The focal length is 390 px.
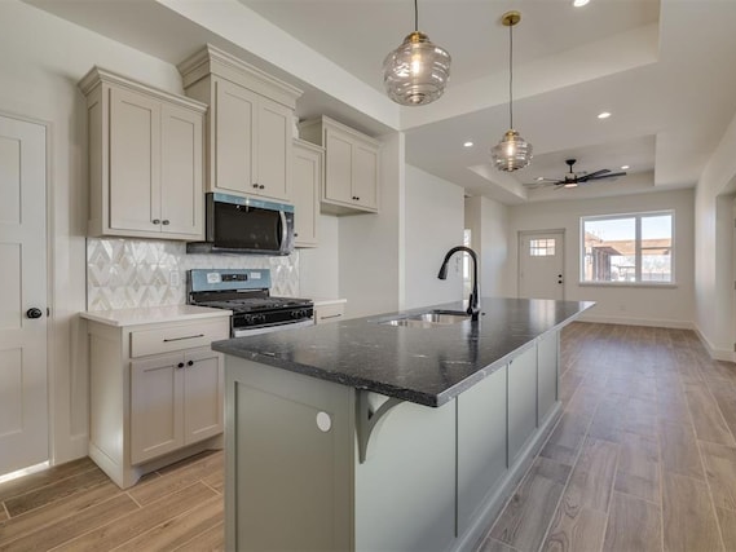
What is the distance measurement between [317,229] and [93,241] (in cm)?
177

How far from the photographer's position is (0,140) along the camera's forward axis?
2089 mm

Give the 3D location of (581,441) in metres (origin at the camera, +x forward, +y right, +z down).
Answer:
(2.69, 1.44, 1.12)

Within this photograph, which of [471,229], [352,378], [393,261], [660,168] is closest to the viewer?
[352,378]

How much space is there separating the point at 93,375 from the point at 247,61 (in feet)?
7.69

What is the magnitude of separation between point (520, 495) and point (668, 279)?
7649 millimetres

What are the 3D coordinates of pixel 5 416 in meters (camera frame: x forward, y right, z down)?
(2.11, -2.02, 0.78)

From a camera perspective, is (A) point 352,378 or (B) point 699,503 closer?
(A) point 352,378

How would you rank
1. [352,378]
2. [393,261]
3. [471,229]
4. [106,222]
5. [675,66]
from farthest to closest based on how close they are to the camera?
[471,229] > [393,261] > [675,66] > [106,222] > [352,378]

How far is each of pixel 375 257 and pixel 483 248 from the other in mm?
4294

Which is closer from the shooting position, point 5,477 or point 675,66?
point 5,477

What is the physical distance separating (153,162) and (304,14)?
1488 millimetres

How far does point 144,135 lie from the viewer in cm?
238

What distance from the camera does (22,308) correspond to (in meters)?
2.17

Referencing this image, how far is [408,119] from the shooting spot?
414 cm

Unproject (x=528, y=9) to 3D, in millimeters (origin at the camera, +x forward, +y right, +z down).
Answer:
(2733, 1105, -1843)

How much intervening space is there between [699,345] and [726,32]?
16.2ft

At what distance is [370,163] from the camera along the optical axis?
4159mm

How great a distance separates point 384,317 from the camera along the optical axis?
85.5 inches

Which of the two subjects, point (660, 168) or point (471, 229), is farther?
point (471, 229)

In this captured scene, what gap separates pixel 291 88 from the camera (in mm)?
3077

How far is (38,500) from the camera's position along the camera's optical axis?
1929 millimetres

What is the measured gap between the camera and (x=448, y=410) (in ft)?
4.88
